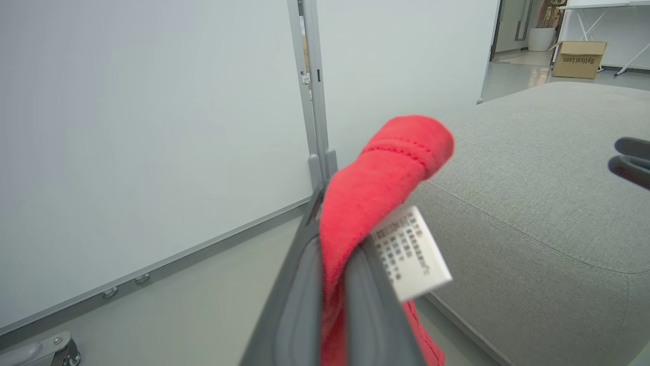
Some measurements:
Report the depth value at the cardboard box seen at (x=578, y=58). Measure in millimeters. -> 2417 millimeters
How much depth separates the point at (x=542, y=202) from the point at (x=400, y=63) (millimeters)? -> 531 millimeters
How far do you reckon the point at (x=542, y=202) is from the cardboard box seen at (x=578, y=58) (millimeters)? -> 3326 millimeters
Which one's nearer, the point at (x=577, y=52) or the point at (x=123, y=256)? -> the point at (x=123, y=256)
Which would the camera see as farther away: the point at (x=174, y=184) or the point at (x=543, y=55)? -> the point at (x=543, y=55)
